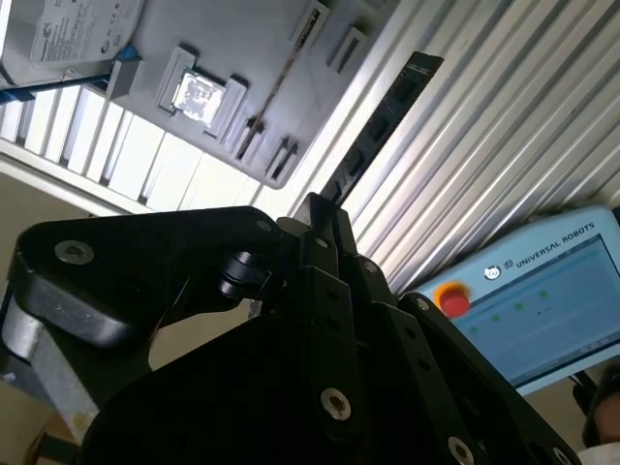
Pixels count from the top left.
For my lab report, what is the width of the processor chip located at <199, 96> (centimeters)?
3.8 centimeters.
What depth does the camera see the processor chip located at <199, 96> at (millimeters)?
322 millimeters.
